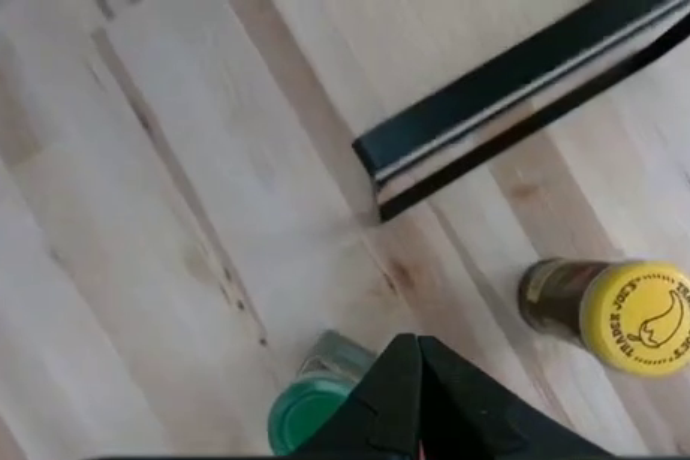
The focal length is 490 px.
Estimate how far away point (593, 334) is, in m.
0.203
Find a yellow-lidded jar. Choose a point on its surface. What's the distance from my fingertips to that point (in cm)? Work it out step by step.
Where the fingertips would meet: pixel (420, 354), depth: about 10.9 cm
Yellow-lidded jar: pixel (624, 307), depth: about 19.8 cm
Ahead = object depth - fingertip depth = 19.8 - 10.9 = 8.9 cm
Right of the fingertips: about 9.2 cm
Down from the fingertips: about -0.4 cm
Distance = sqrt(ahead^2 + right^2 + down^2) = sqrt(8.9^2 + 9.2^2 + (-0.4)^2) = 12.8 cm
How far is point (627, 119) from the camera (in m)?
0.302
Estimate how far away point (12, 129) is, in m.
0.304
